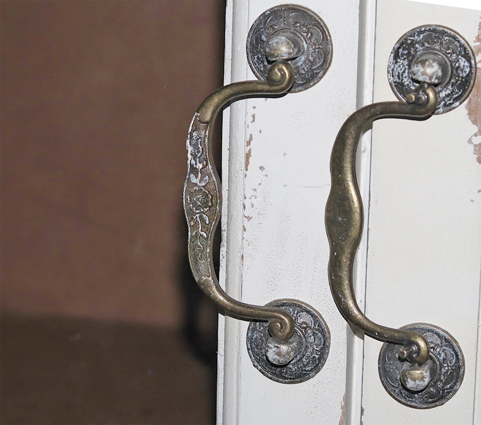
- Can you measure the point at (12, 40) to the decorative floral medallion at (447, 60)? Reply in plain English.
- Somewhere around 17.0 cm.
- I'd like the distance from the camera to the rounded screw head at (282, 350). Reply in plain English.
- It's about 26.4 cm away.
- How far does the brass drawer pull at (423, 100) lie from the point of view of this shot? Reply in plain English.
- The camera is 24.1 cm from the brass drawer pull at (423, 100).
- What is the direct line distance between the rounded screw head at (282, 350) and the brass drawer pull at (423, 100)? Reply in plain English.
- They're about 9.3 cm apart.
- The point at (415, 241) or the point at (12, 40), which one's closer? Reply in plain English.
- The point at (415, 241).
